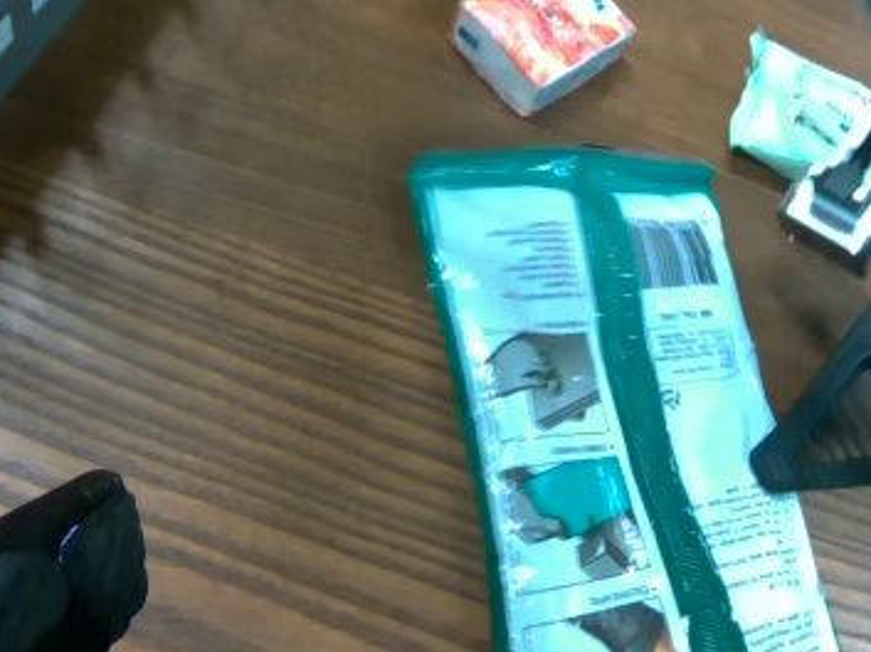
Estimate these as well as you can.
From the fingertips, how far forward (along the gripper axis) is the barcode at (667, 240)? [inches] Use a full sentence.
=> Along the gripper's pointing direction, the barcode at (667, 240) lies ahead of the fingertips by 9.1 in.
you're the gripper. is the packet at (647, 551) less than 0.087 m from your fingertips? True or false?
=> False.
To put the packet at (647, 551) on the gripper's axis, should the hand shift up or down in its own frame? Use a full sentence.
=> In gripper coordinates, the vertical direction toward the packet at (647, 551) is down.
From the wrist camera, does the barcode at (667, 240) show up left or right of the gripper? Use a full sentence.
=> To reach the barcode at (667, 240), the hand has to go right.
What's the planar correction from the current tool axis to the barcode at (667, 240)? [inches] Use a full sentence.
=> Aligning the claw with the barcode at (667, 240) in gripper coordinates takes 2.4 in to the right and 3.2 in down.
